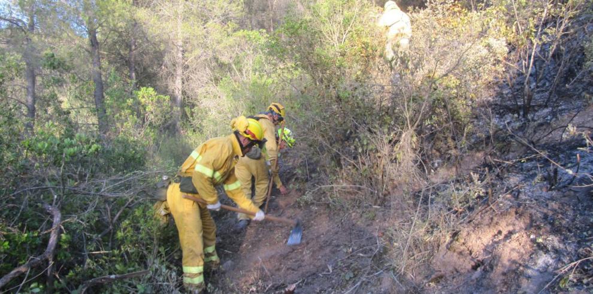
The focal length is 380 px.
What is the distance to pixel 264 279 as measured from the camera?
15.2 feet

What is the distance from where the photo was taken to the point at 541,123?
472 centimetres

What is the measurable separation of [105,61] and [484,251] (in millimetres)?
16281

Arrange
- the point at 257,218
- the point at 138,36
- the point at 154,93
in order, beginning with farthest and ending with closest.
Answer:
1. the point at 138,36
2. the point at 154,93
3. the point at 257,218

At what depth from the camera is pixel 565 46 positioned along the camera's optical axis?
5.10 metres

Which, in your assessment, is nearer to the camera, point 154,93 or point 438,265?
point 438,265

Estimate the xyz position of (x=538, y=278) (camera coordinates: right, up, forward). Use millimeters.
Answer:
(1912, -1038, 3018)

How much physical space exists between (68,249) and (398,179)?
377 centimetres

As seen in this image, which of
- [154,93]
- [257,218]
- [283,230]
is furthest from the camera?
[154,93]

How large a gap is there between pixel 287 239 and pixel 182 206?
61.7 inches

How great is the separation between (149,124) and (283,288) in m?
7.47

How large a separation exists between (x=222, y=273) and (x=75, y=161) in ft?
7.71

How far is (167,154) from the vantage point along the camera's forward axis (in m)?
9.56

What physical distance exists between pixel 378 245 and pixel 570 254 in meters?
1.69

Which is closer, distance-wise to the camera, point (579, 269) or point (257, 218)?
point (579, 269)

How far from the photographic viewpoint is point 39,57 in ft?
36.1

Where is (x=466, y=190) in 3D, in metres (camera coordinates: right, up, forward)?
(1.69, -0.43, 3.79)

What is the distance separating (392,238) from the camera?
412 centimetres

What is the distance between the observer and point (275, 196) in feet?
21.6

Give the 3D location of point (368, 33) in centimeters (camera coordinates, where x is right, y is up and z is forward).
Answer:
(112, 177, 594)

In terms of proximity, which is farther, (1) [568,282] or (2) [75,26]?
(2) [75,26]

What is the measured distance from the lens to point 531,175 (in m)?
4.07

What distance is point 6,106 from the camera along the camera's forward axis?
17.2 feet
